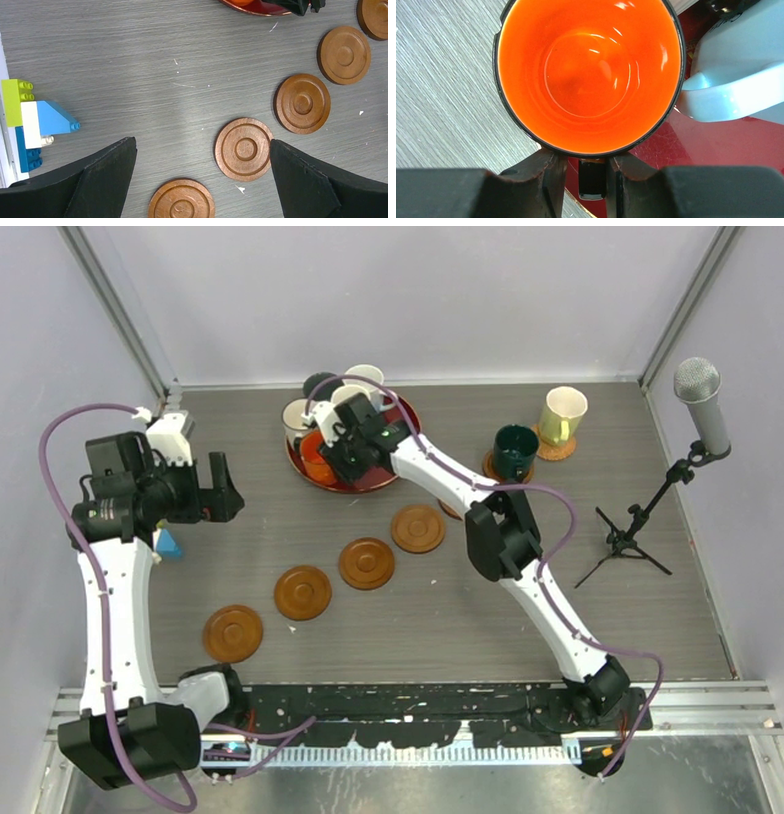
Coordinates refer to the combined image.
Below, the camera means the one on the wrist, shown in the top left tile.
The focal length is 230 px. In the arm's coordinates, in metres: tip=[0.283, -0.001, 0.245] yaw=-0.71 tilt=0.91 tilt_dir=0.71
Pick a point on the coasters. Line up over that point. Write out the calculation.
Coasters: pixel (245, 149)
Where the gripper would land: (178, 128)
Gap right in the image ≈ 0.113 m
Gap up in the image ≈ -0.036 m
Image right, in the arm's axes = (cos(yaw), sin(yaw)) = (cos(-0.71), sin(-0.71)) = (0.758, -0.652)
Image up, in the arm's axes = (-sin(yaw), cos(yaw)) = (0.652, 0.758)
Move = gap right × image right + gap up × image up = 0.113 × (0.758, -0.652) + (-0.036) × (0.652, 0.758) = (0.062, -0.101) m
New position = tip + move = (0.283, -0.001) + (0.062, -0.101) = (0.345, -0.102) m
Length of the move = √(0.062² + (-0.101)²) = 0.119 m
Lined up before moving (within 0.02 m)? 0.119 ≥ 0.02, so no
